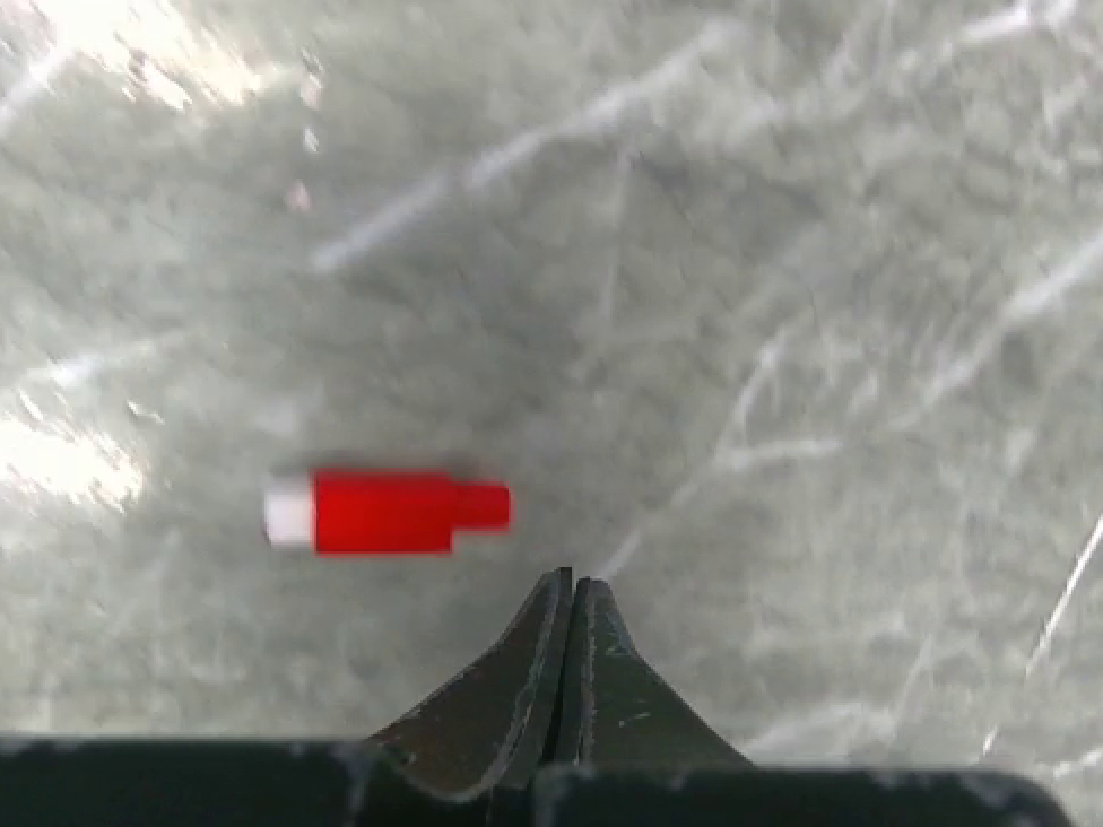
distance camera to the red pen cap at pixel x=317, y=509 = 0.147 meters
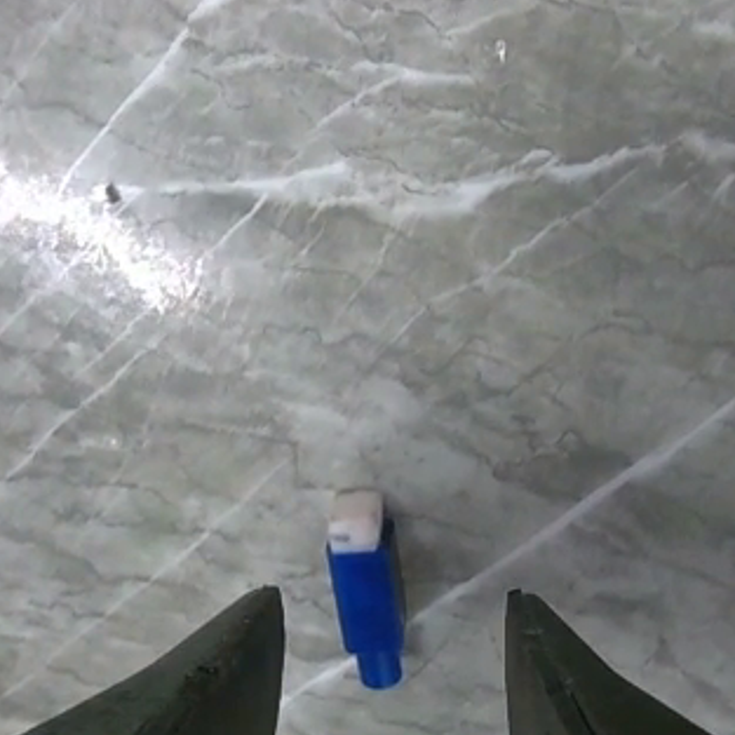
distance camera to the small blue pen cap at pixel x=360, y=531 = 0.170 meters
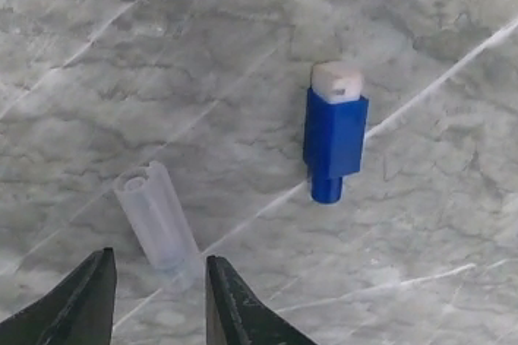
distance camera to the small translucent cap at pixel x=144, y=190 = 0.158 meters
